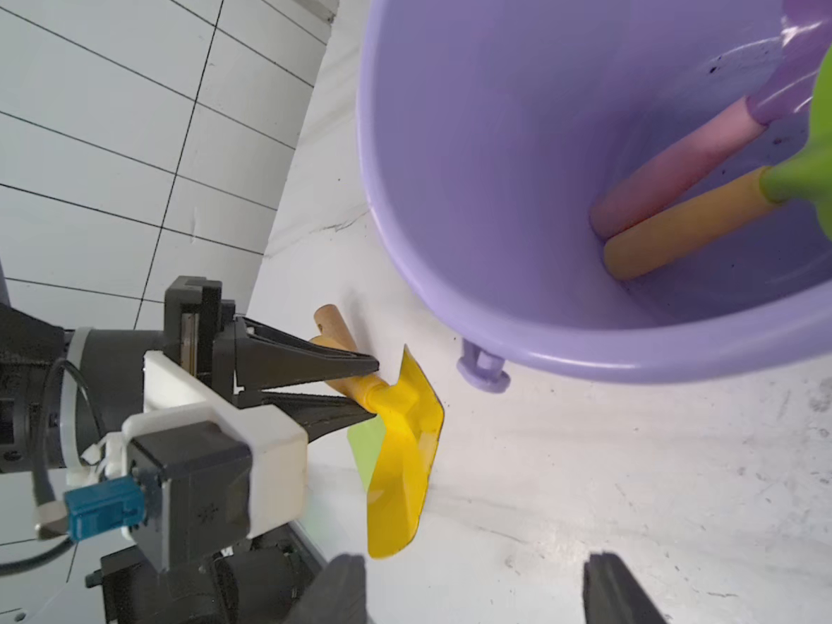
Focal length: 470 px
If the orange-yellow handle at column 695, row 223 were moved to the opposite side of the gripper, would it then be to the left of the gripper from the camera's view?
Yes.

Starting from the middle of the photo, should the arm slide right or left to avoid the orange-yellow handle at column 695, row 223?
Left.

